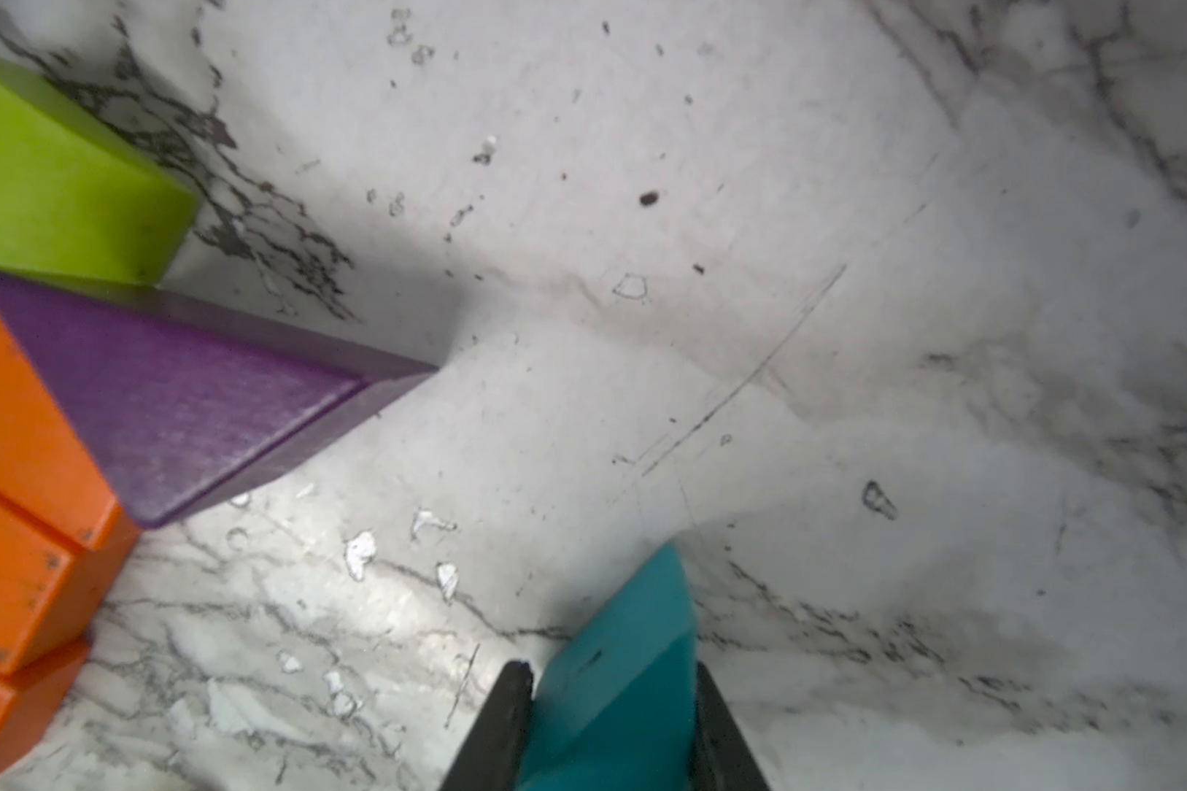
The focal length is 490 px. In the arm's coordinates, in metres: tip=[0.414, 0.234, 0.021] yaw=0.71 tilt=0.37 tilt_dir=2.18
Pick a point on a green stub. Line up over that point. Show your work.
Green stub: pixel (41, 195)
Where the gripper would land: (610, 699)
Gap right in the image ≈ -0.091 m
Gap up in the image ≈ 0.085 m
Image right, in the arm's axes = (cos(yaw), sin(yaw)) = (cos(0.71), sin(0.71)) = (0.758, 0.652)
Image up, in the arm's axes = (-sin(yaw), cos(yaw)) = (-0.652, 0.758)
Move = gap right · image right + gap up · image up = -0.091 · (0.758, 0.652) + 0.085 · (-0.652, 0.758) = (-0.124, 0.005) m
Target = tip + move = (0.414, 0.234) + (-0.124, 0.005) = (0.290, 0.239) m
Length of the move = √((-0.124)² + 0.005²) = 0.124 m
Lined up already (within 0.02 m)? 0.124 ≥ 0.02, so no
